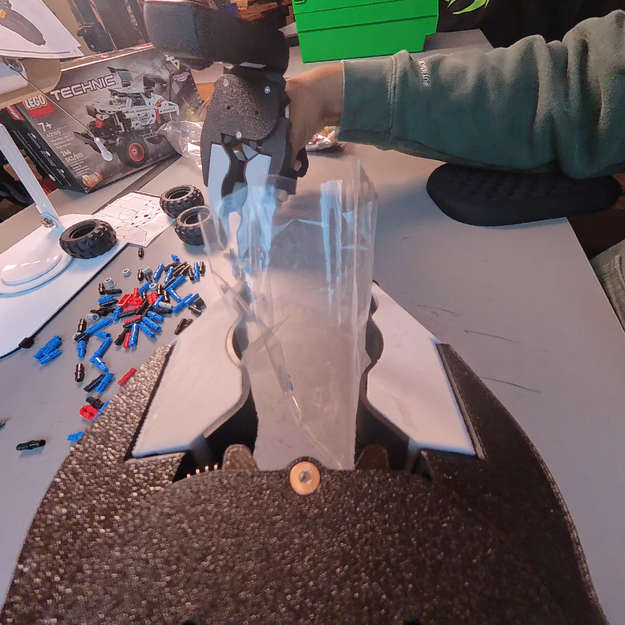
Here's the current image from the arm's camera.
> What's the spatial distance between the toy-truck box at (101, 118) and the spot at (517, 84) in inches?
Estimated: 21.8 inches.
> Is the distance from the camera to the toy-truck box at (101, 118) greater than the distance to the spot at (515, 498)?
yes
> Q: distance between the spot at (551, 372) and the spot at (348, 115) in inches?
Looks like 11.6 inches.
